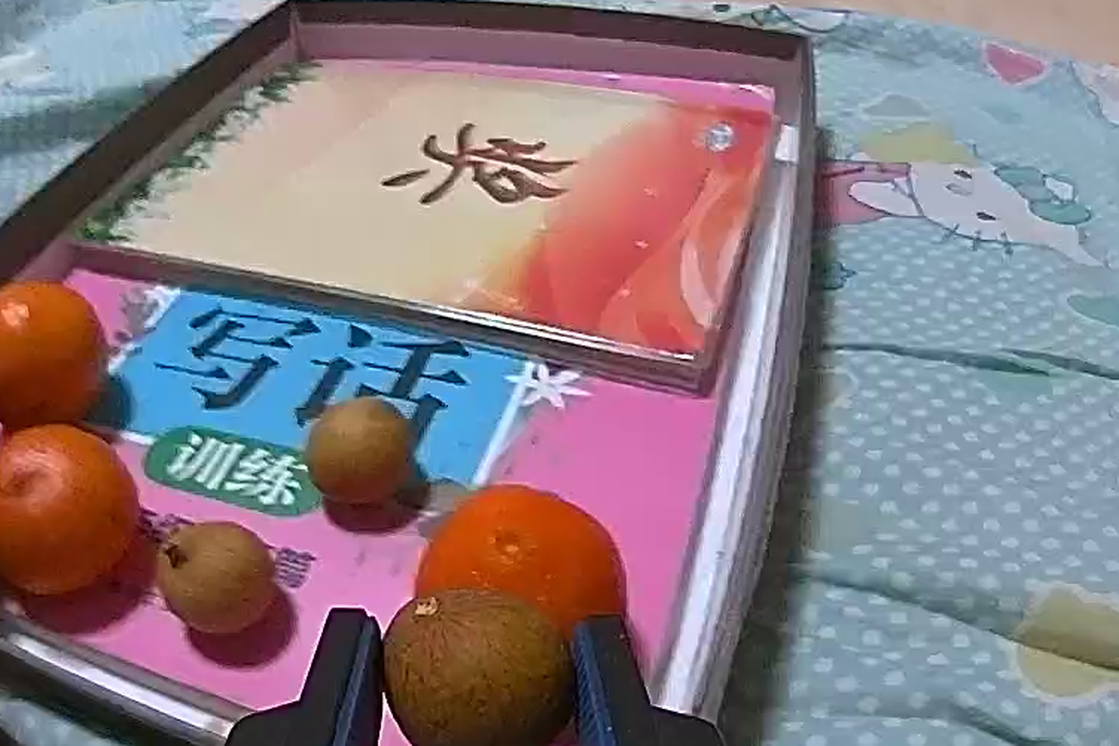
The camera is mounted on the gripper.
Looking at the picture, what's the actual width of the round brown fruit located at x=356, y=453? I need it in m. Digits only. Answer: 0.023
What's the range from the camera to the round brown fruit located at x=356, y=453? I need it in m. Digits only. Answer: 0.192
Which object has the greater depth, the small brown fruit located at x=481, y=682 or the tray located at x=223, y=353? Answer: tray
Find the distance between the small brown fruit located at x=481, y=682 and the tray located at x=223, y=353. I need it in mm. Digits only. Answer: 161
